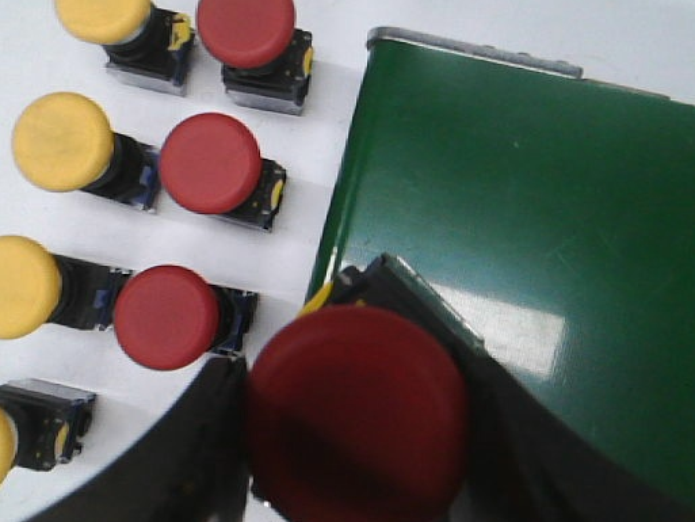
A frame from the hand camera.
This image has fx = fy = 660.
Camera-to-green belt at 562,254 range?
24.2 centimeters
Quick one: depth of the red button at 358,422?
10.7 centimeters
If you measured from the camera, would pixel 210,99 or pixel 548,208 be closer?
pixel 548,208
How far away does pixel 115,293 sit from the point where this was shot?
30.5 centimeters
Depth to pixel 302,361, please.
10.8 centimeters
